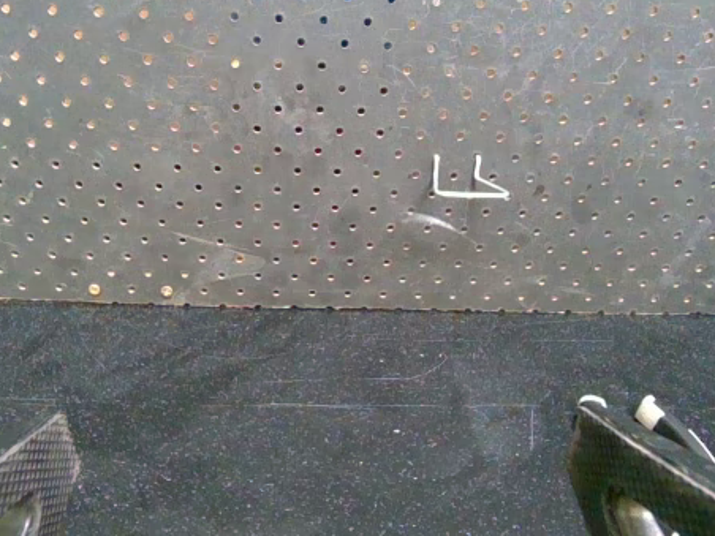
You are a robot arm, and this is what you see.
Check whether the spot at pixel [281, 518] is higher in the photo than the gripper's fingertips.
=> No.
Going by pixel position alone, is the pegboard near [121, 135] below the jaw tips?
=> No.
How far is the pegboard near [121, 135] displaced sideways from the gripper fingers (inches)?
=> Around 5.3 in to the left.
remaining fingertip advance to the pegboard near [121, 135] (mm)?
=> 241 mm from the fingertips.
